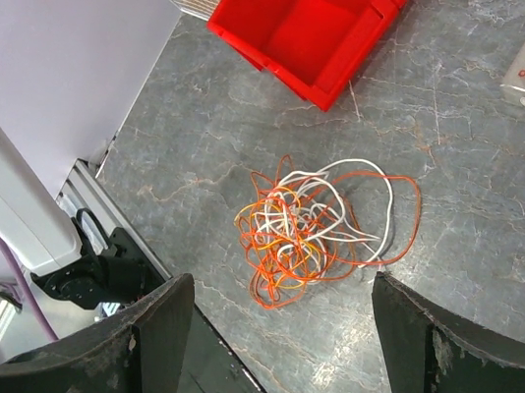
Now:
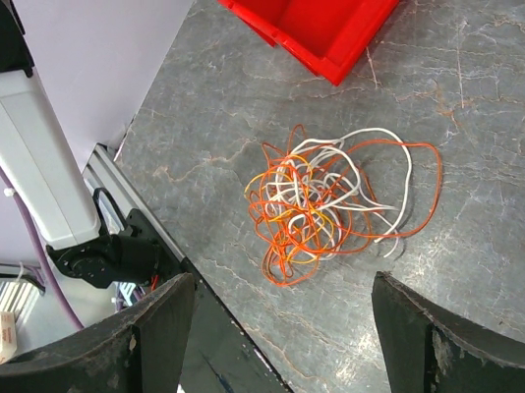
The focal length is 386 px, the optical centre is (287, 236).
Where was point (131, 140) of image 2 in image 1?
[113, 158]
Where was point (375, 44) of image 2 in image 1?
[356, 79]
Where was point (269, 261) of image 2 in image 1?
[257, 284]
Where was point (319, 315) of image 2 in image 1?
[305, 337]
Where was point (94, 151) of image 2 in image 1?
[75, 167]
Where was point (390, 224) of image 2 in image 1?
[373, 251]
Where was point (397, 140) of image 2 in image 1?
[379, 172]
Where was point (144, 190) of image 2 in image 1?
[127, 208]
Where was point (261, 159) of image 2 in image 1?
[247, 183]
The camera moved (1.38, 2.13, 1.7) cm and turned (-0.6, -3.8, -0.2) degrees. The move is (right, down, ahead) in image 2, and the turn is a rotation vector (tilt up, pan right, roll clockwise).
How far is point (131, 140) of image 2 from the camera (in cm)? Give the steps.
Same point in image 1: (113, 158)
Lens distortion: small
With the camera's turn undone = (113, 158) rotated by (0.6, 3.8, 0.2) degrees = (143, 155)
Shift in y = 155 - 140 = 15 px
Pixels from centre = 155 - 236 = -81 px
Depth = (focal length * move down - pixels from centre * move ahead) / shift = (386 * 2.13 - (-81) * 1.7) / 15 = (822.18 - (-137.7)) / 15 = 959.88 / 15 = 64.0 cm
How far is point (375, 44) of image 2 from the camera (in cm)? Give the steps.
Same point in image 1: (356, 79)
Lens distortion: small
With the camera's turn undone = (356, 79) rotated by (0.6, 3.8, 0.2) degrees = (384, 72)
Shift in y = 72 - 44 = 28 px
Pixels from centre = 72 - 236 = -164 px
Depth = (focal length * move down - pixels from centre * move ahead) / shift = (386 * 2.13 - (-164) * 1.7) / 28 = (822.18 - (-278.8)) / 28 = 1100.98 / 28 = 39.3 cm
